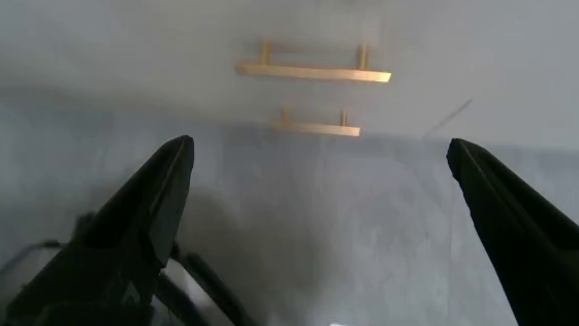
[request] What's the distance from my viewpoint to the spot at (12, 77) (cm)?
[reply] Around 46.3 cm
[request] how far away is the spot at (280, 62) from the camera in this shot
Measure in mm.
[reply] Around 338 mm
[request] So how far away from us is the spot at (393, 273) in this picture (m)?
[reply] Around 0.644 m
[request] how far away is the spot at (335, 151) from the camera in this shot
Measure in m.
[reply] Around 0.667 m
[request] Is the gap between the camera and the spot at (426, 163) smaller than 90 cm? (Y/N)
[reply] Y
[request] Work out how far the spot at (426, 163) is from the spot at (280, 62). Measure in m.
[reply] Around 0.432 m
